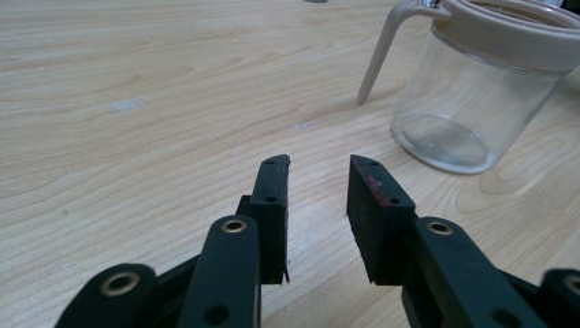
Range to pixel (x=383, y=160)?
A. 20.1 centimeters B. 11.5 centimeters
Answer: A.
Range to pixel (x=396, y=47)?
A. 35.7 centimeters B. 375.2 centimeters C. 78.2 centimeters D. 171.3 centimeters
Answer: A.
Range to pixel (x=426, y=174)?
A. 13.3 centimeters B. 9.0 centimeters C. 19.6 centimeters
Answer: C.
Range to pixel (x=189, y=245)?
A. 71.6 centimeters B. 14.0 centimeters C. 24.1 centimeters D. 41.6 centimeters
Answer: B.
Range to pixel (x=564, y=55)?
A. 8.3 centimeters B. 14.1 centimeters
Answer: B.
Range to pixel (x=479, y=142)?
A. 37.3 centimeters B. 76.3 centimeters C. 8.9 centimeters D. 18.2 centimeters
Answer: D.
